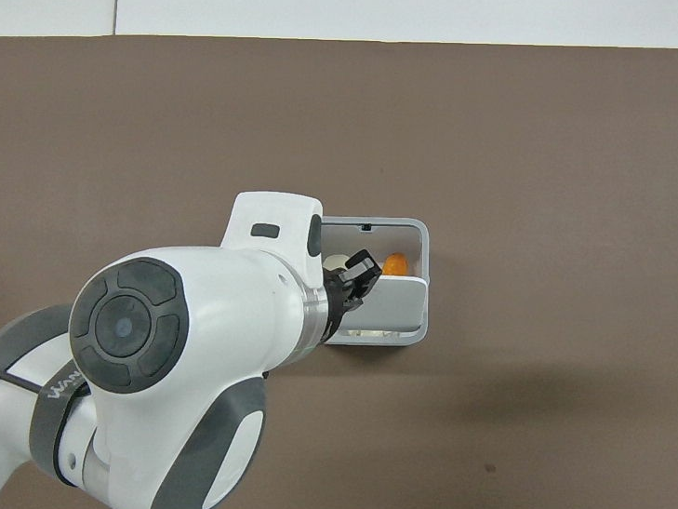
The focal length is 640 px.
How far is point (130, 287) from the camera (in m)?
0.333
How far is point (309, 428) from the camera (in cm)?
85.5
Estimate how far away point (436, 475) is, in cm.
85.0
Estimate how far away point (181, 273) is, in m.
0.339
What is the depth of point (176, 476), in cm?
36.8
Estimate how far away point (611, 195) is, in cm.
90.0
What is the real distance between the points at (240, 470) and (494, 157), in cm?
63.1
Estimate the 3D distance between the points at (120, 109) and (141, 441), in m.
0.702
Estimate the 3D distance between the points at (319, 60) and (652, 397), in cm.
66.4
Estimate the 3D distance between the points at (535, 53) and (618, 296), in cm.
37.2
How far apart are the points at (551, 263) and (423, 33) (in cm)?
38.5
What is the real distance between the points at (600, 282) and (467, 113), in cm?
30.7
